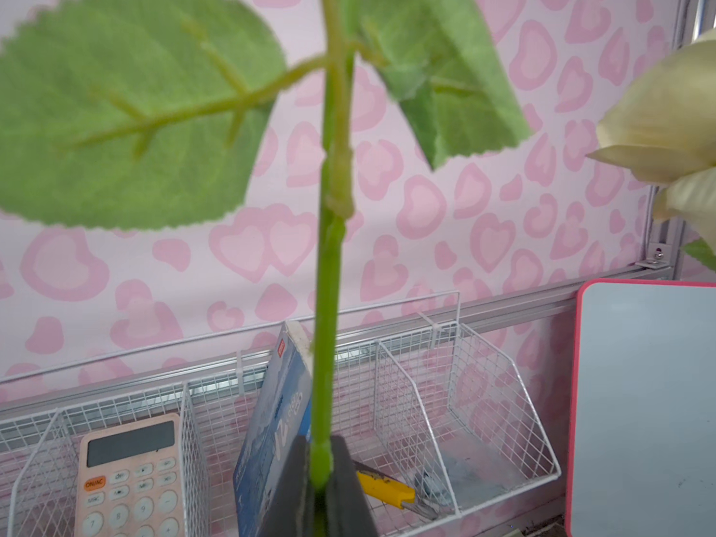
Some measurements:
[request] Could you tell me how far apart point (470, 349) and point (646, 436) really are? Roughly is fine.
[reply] roughly 23cm
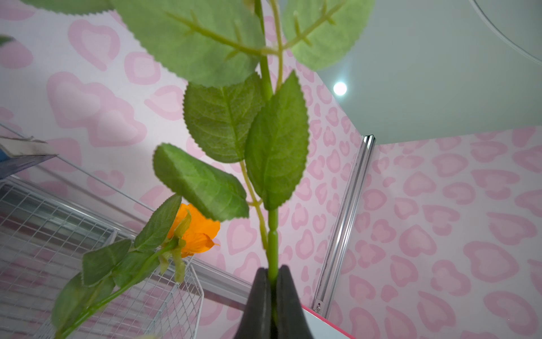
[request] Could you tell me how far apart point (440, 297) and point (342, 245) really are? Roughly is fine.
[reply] roughly 22cm
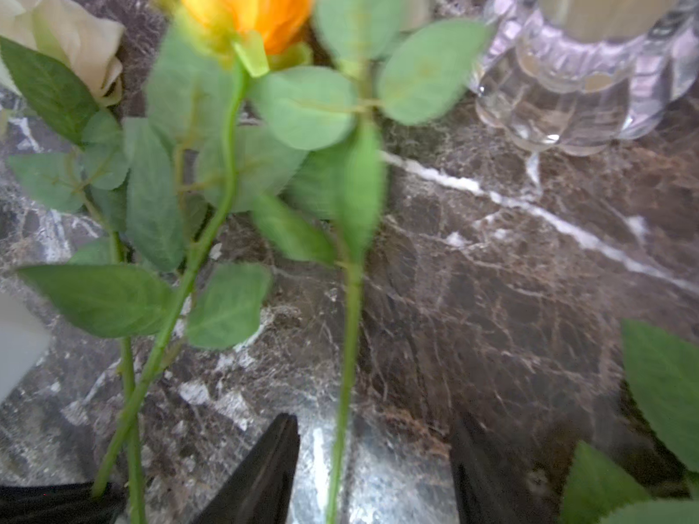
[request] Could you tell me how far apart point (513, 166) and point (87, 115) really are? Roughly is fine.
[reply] roughly 25cm
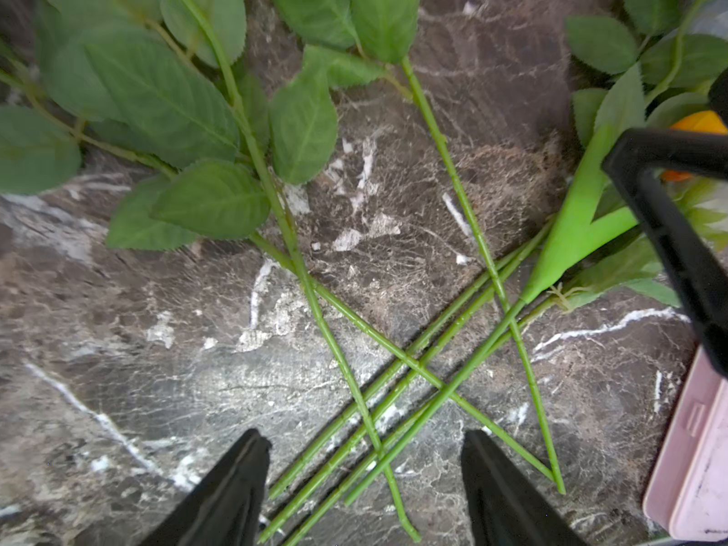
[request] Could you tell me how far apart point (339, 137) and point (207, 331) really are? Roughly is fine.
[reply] roughly 13cm
